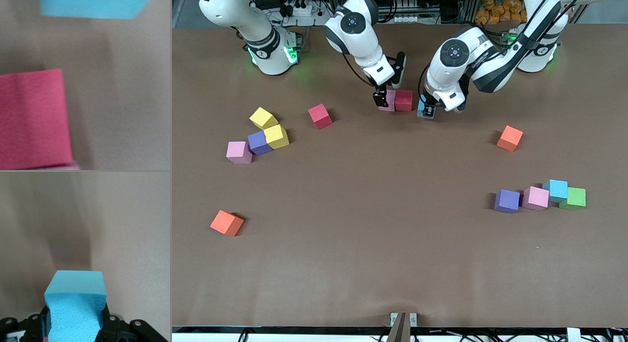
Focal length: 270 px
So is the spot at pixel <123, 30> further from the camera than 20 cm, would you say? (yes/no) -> Yes
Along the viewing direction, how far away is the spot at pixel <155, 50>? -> I'd say 23.8 cm.
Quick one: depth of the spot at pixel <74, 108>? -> The camera is 22.5 cm from the spot at pixel <74, 108>.
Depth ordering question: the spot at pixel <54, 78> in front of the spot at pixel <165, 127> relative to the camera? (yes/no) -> Yes
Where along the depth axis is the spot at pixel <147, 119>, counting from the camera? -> Close to 22.8 cm.
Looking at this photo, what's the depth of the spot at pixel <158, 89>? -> About 23.3 cm from the camera.
